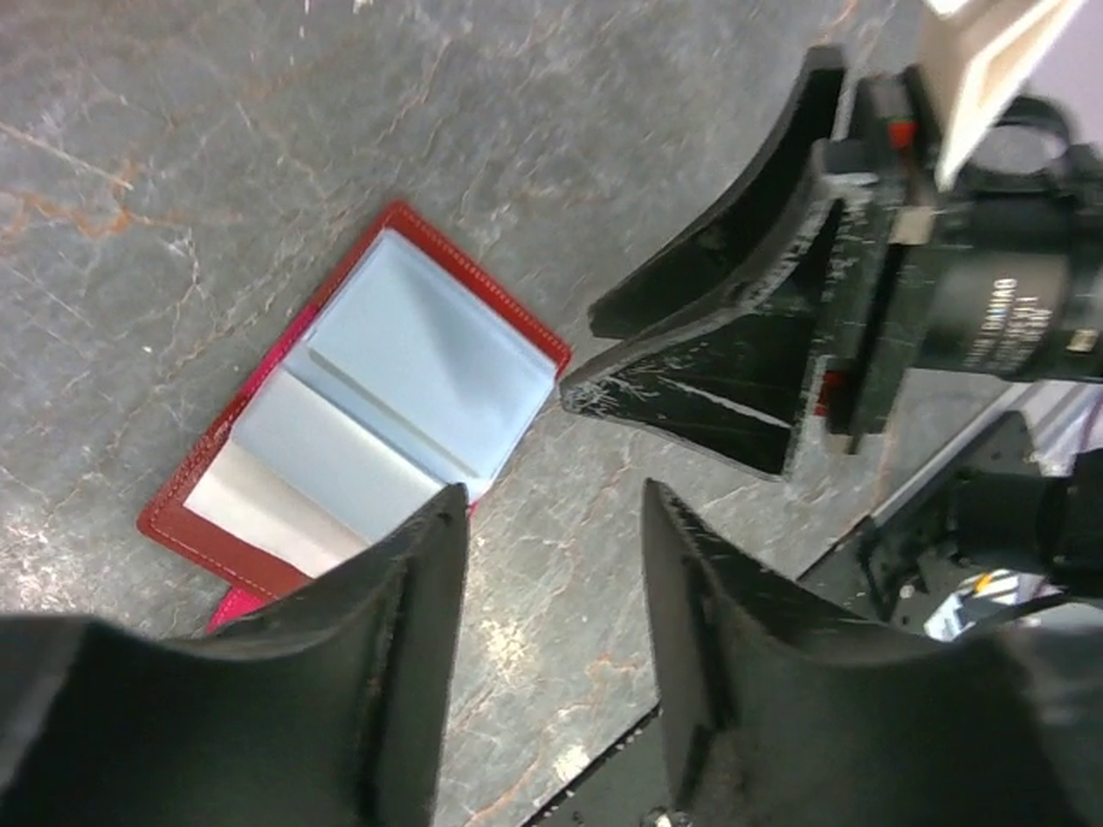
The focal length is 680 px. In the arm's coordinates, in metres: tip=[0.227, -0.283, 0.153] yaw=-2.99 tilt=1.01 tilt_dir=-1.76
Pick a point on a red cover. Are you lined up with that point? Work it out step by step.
Red cover: pixel (166, 521)
Going straight down, the gripper lands at: (392, 483)
Offset right in the picture ≈ -0.079 m
Offset up in the picture ≈ -0.012 m
Picture right, in the arm's axes = (cos(yaw), sin(yaw)) = (cos(-2.99), sin(-2.99)) = (-0.989, -0.151)
Picture up, in the arm's axes = (-sin(yaw), cos(yaw)) = (0.151, -0.989)
Move = offset right * picture right + offset up * picture up = -0.079 * (-0.989, -0.151) + (-0.012) * (0.151, -0.989) = (0.076, 0.024) m
Goal = tip + move = (0.227, -0.283) + (0.076, 0.024) = (0.303, -0.259) m
Distance to move = sqrt(0.076^2 + 0.024^2) = 0.080 m
Lined up (within 0.02 m)? 0.080 >= 0.02, so no
